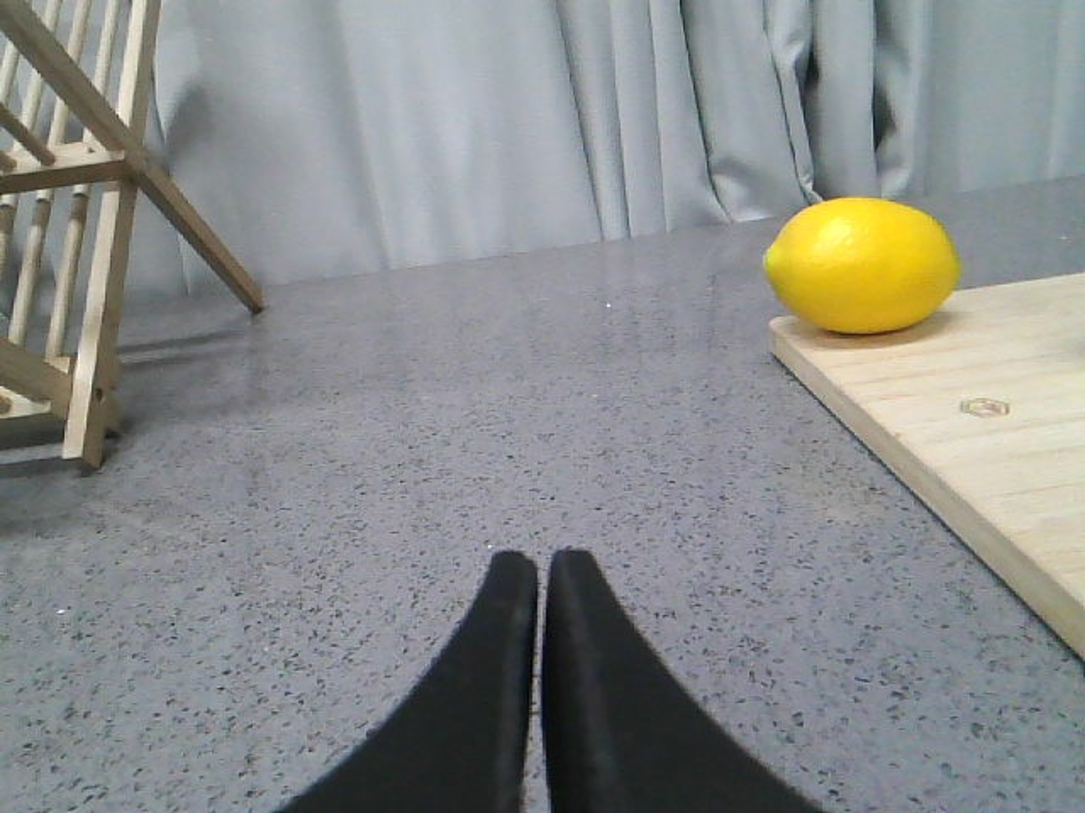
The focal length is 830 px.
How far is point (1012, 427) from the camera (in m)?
0.304
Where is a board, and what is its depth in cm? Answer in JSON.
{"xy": [967, 424], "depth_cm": 31.1}
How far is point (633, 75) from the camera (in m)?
0.701
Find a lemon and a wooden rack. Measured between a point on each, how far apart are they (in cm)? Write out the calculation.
Lemon: pixel (862, 263), depth: about 36.9 cm
Wooden rack: pixel (77, 219), depth: about 49.8 cm
Offset in the image plane: about 41.7 cm
Depth offset = 49.8 - 36.9 = 12.9 cm
Straight-line distance = sqrt(offset in the image plane^2 + depth offset^2) = sqrt(41.7^2 + 12.9^2) = 43.6 cm
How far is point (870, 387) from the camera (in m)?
0.351
